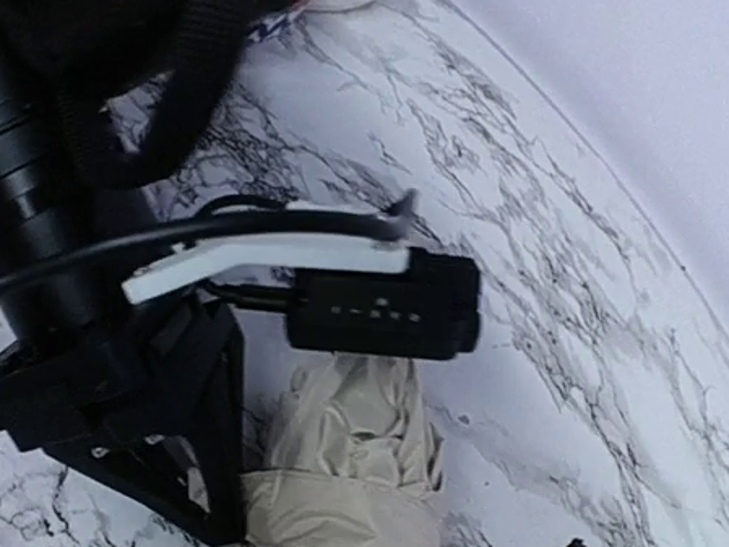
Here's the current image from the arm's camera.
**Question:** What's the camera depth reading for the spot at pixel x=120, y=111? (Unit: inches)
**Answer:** 11.2 in or so.

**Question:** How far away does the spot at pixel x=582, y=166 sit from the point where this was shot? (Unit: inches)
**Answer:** Roughly 17.2 in.

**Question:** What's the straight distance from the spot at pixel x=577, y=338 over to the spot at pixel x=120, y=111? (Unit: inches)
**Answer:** Around 11.8 in, point to point.

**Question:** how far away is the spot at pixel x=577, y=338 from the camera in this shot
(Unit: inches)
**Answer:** 12.9 in, roughly.

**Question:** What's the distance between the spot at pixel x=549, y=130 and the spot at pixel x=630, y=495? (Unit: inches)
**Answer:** 11.5 in

